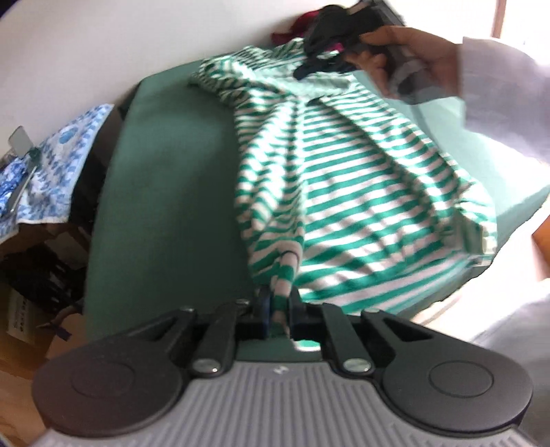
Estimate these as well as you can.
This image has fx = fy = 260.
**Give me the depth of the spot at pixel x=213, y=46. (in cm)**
61.5 centimetres

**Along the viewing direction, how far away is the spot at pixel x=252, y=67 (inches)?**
20.1 inches

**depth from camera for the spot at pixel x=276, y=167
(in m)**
0.324 metres

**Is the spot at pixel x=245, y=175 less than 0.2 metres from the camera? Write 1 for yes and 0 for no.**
0

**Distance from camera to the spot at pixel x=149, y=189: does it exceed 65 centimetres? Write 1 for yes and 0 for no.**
0

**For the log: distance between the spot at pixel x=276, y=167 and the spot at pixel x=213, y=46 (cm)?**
59.8 centimetres

